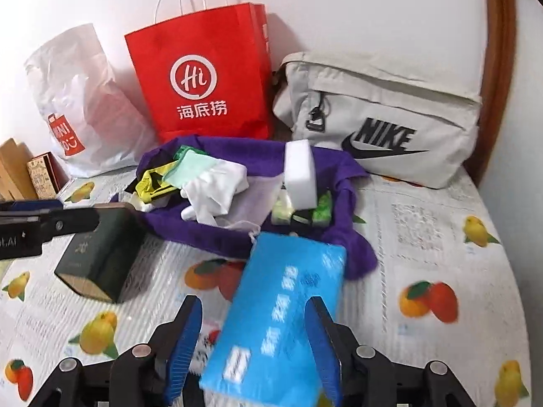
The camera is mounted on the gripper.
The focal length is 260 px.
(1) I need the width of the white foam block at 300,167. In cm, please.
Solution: ~3.5 cm
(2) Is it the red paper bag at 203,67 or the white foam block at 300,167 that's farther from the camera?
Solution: the red paper bag
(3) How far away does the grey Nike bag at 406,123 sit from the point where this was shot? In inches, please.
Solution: ~11.9 in
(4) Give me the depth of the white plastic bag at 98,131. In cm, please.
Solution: ~38.4 cm
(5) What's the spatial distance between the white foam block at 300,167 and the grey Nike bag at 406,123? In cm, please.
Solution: ~19.4 cm
